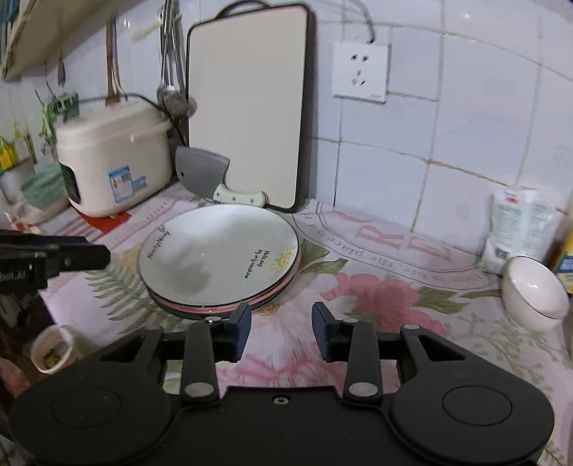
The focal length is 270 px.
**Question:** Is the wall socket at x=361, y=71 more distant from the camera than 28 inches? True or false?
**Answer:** false

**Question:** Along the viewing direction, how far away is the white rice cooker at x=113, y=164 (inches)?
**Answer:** 18.0

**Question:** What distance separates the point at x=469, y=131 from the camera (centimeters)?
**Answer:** 32.9

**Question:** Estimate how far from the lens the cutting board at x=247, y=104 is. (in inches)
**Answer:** 18.1

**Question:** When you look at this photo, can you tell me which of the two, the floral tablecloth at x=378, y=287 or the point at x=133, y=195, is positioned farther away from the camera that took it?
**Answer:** point at x=133, y=195

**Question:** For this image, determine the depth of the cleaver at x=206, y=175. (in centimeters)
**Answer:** 55.6

